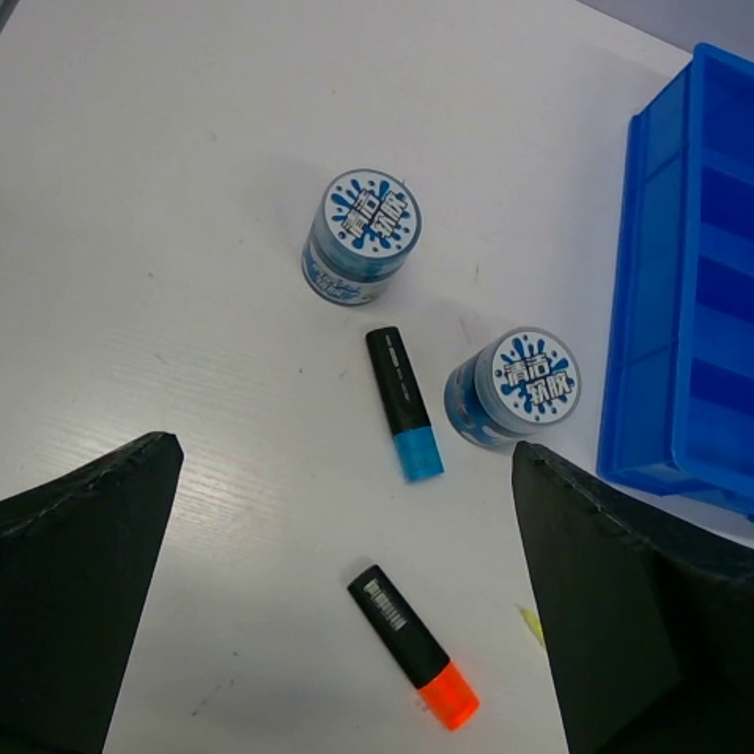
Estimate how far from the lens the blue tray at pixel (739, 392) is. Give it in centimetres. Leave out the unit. 45.8
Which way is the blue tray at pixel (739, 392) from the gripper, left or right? right
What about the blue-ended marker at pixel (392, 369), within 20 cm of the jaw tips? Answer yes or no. no
